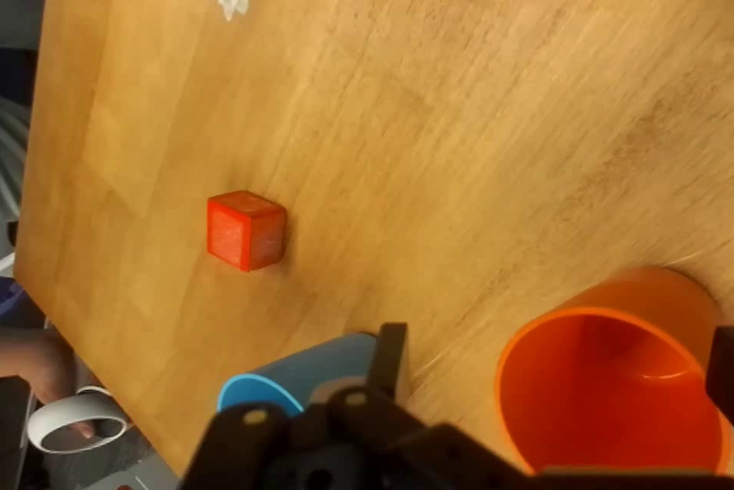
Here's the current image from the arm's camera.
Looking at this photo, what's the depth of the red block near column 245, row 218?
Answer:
32.2 centimetres.
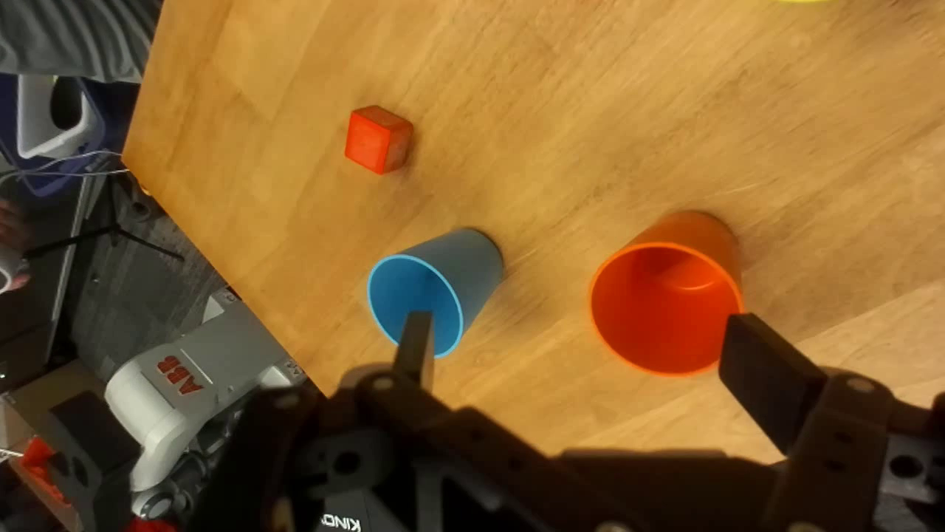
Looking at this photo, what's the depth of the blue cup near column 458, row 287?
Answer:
34.4 centimetres.
